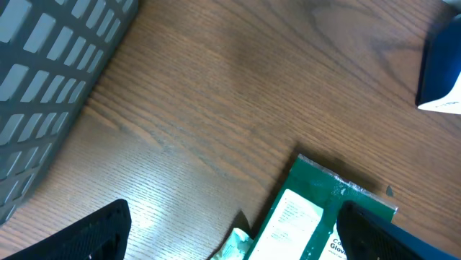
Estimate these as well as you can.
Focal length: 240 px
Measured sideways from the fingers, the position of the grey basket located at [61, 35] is 122 mm left.
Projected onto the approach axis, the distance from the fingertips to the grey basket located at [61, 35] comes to 109 mm.
